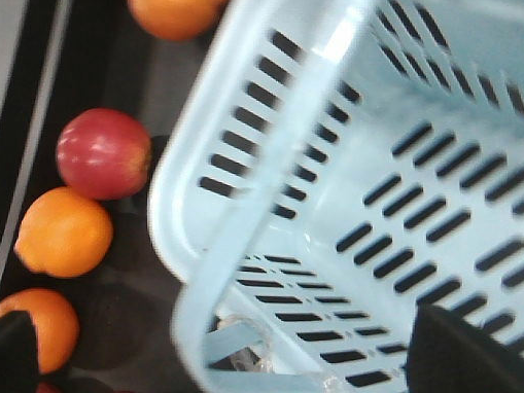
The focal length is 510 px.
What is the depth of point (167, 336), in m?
0.483
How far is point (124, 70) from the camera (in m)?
0.606
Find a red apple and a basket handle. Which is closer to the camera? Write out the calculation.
Red apple: at (103, 148), depth ≈ 48.0 cm
Basket handle: at (343, 15), depth ≈ 15.7 cm
Depths: 15.7 < 48.0
Answer: basket handle
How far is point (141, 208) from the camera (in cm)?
54.1
